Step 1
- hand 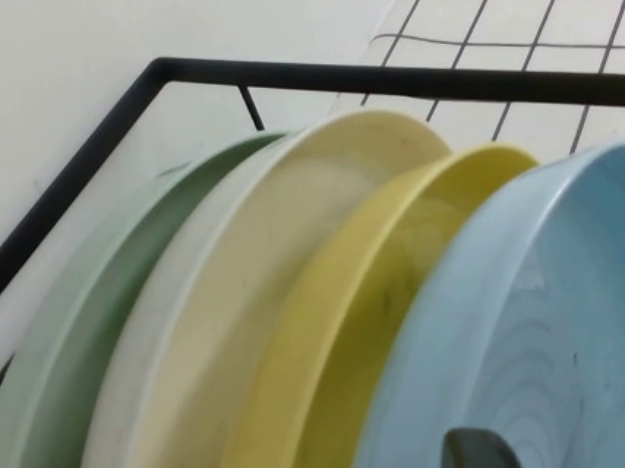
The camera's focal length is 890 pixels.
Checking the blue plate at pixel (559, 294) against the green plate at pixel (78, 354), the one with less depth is the green plate.
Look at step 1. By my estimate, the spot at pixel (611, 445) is 25.4 centimetres from the camera.
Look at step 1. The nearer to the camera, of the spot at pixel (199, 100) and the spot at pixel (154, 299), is the spot at pixel (154, 299).
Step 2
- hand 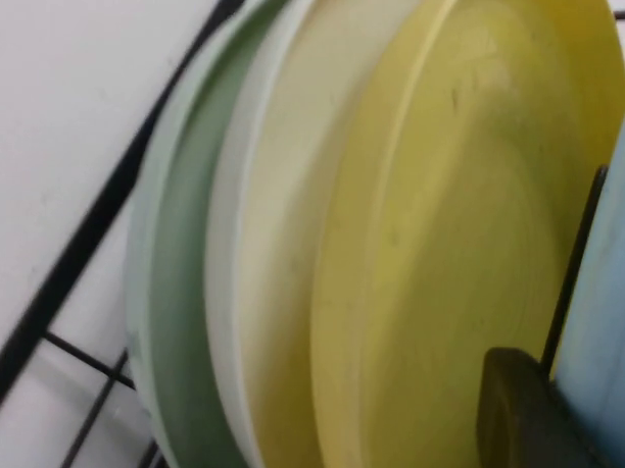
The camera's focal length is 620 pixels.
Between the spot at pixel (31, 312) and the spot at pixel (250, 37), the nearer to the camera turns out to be the spot at pixel (250, 37).
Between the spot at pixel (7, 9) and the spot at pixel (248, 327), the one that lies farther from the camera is the spot at pixel (7, 9).
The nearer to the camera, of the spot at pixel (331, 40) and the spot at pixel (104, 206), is the spot at pixel (331, 40).
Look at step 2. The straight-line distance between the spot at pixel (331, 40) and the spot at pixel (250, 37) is 1.9 centimetres.
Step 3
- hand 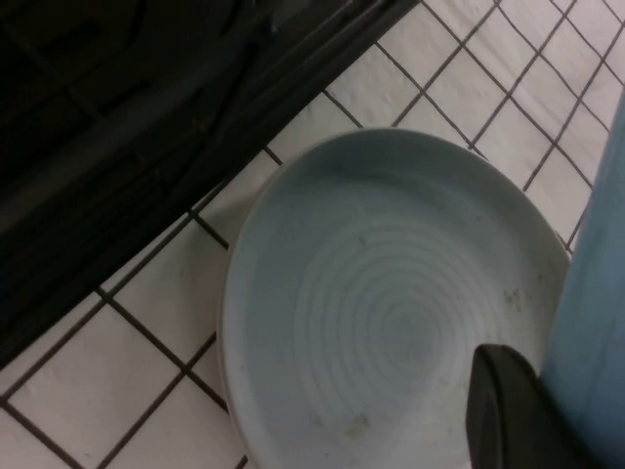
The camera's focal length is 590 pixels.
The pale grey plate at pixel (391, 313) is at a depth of 30.1 centimetres.
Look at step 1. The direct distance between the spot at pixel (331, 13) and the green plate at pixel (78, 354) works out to 35.5 centimetres.
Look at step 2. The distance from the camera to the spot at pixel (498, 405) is 10.0 centimetres.
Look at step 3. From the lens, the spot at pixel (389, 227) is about 31.4 centimetres away.
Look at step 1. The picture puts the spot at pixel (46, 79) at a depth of 30.7 centimetres.
